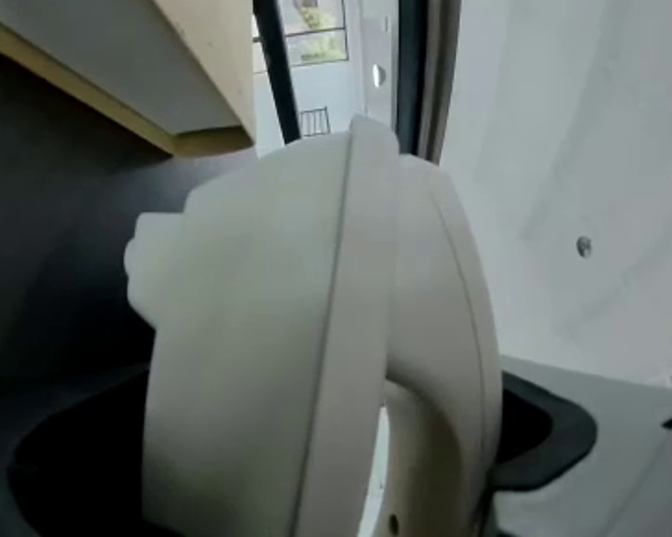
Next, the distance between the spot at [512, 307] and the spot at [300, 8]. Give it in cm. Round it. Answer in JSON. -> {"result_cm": 732}
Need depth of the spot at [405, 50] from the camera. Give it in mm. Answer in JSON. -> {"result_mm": 281}
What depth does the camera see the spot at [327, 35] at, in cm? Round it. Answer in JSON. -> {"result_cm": 526}
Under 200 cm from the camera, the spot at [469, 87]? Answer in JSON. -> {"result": false}
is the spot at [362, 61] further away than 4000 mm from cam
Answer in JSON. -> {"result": true}
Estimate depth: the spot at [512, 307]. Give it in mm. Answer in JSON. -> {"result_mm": 3815}
